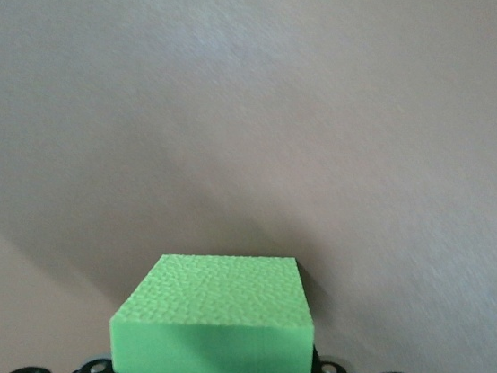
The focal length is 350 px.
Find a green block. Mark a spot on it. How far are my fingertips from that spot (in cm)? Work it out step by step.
Where the fingertips would meet: at (224, 345), depth ≈ 16.4 cm
Green block: at (212, 335), depth ≈ 10.1 cm
Forward = object depth - fingertip depth = 10.1 - 16.4 = -6.3 cm
Right of the fingertips ≈ 0.1 cm
Down from the fingertips ≈ -2.7 cm
Straight-line distance = √(forward² + right² + down²) = √((-6.3)² + 0.1² + (-2.7)²) = 6.9 cm
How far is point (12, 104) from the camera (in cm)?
17.0
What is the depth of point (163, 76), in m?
0.156
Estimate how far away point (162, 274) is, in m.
0.137
